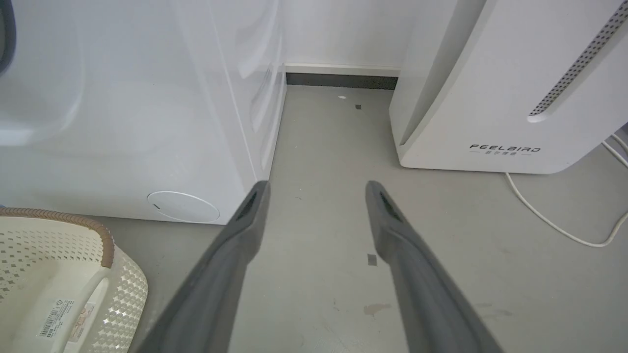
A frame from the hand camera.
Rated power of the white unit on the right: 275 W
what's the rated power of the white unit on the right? 275 W
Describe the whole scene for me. A grey floor is seen from above, with two dark gripper fingers reaching in from the bottom edge. White appliances stand on the left and right, with a gap between them leading to a pale wall. A cream perforated basket sits at lower left, and there are a few small specks and marks on the floor.
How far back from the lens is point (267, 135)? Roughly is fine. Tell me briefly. 0.49 m.
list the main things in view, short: two white appliances, cream basket, white cable, gripper fingers, grey floor, wall
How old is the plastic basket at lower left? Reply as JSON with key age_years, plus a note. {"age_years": null, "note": "can't tell age from a photo"}
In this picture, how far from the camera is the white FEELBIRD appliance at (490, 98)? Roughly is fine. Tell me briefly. Maybe 0.38 m.
